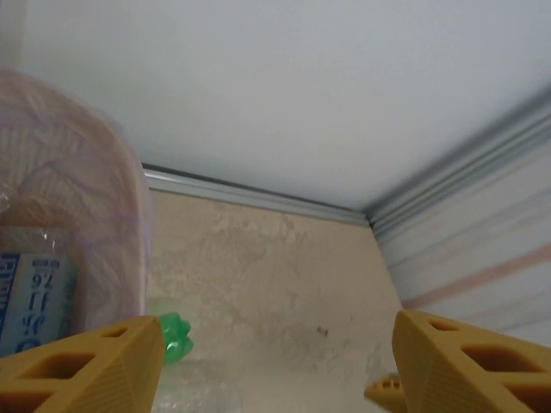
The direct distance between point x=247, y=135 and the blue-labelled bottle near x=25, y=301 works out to 50.9 cm.
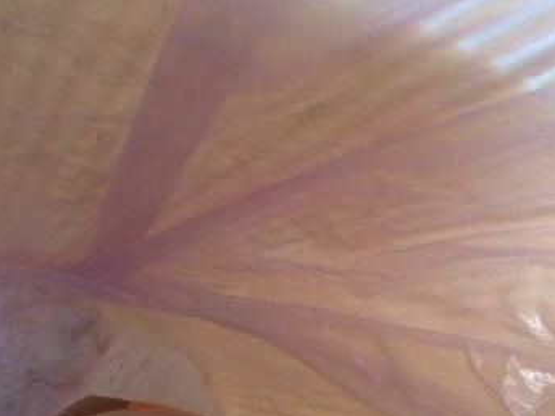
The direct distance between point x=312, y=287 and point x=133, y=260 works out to 5.3 cm.
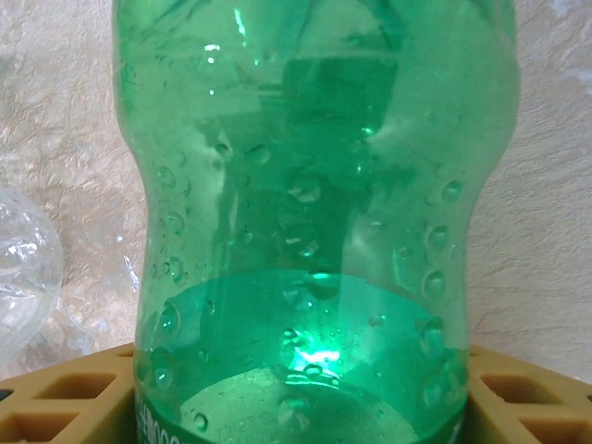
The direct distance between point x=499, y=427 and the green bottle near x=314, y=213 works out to 4.4 cm.
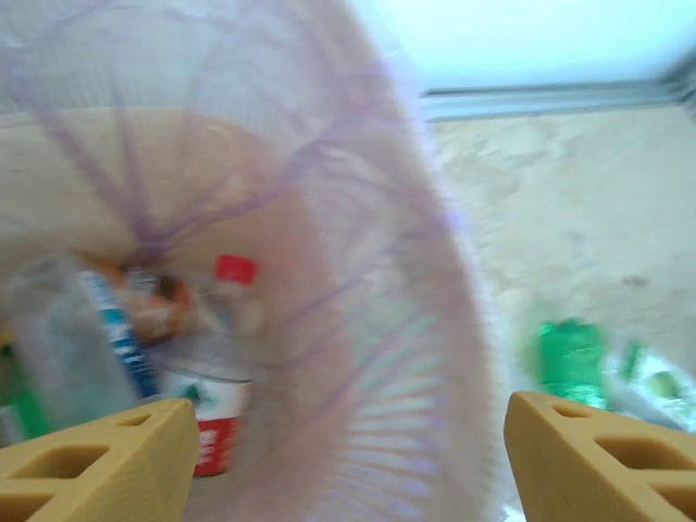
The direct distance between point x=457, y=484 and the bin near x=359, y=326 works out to 7.9 cm.
